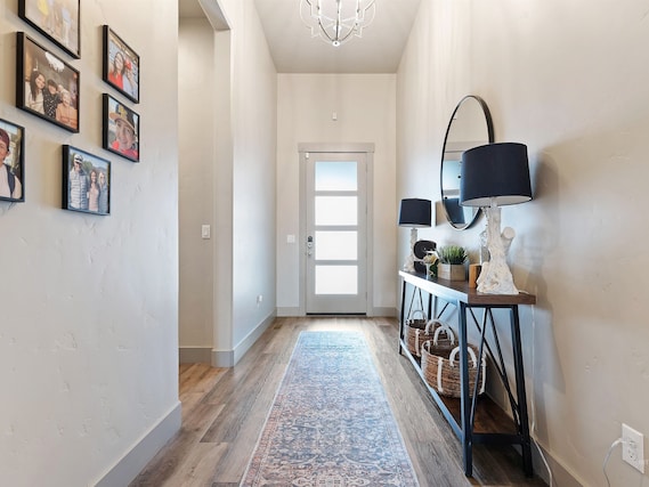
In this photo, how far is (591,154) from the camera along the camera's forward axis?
129 centimetres

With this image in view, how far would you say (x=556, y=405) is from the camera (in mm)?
1492

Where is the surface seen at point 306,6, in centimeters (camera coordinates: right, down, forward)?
(-18, -240, 378)

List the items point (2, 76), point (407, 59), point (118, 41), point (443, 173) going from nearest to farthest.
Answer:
point (2, 76)
point (118, 41)
point (443, 173)
point (407, 59)

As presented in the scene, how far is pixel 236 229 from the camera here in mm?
3190

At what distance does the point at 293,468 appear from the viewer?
1.65 m

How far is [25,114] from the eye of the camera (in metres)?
1.04

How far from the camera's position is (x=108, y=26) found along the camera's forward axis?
1404 millimetres

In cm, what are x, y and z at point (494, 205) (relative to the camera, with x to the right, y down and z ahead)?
(78, -17, 171)

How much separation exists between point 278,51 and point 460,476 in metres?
4.71

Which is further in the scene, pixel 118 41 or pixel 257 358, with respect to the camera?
pixel 257 358

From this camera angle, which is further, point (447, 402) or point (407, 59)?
point (407, 59)

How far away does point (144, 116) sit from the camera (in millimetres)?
1710

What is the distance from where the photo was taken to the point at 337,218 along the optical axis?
205 inches

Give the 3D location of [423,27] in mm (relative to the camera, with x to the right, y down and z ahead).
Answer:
(978, -2122, 3657)

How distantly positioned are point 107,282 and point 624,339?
1.79 metres

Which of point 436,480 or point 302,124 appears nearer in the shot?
point 436,480

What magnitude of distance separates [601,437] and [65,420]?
1.76m

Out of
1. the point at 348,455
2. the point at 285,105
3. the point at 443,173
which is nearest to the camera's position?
the point at 348,455

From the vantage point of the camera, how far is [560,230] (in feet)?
4.84

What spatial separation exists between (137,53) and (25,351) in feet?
4.16

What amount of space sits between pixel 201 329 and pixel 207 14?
2529 millimetres

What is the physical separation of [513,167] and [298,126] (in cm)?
404
